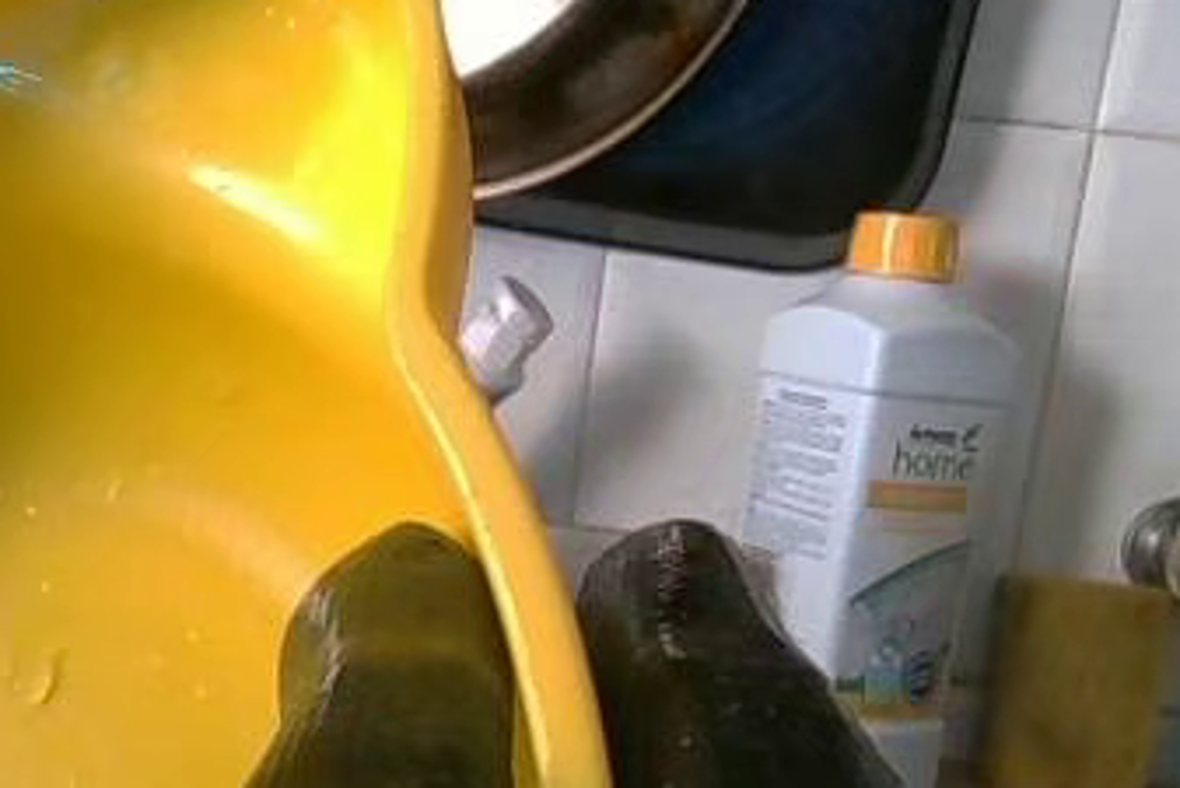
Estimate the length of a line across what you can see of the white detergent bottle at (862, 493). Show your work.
Real span ≈ 8.4 cm
Edges: (755, 472), (978, 517)
Span in pixels = sqrt((978 - 755)^2 + (517 - 472)^2) = 227 px
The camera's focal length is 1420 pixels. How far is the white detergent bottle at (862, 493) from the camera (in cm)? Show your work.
Distance = focal length * real span / span in pixels = 1420 * 8.4 / 227 = 52.5 cm
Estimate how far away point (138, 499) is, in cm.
14.1
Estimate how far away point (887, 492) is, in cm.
51.7
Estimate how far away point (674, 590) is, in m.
0.08
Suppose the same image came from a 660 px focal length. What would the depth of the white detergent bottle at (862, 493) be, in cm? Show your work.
Distance = focal length * real span / span in pixels = 660 * 8.4 / 227 = 24.4 cm
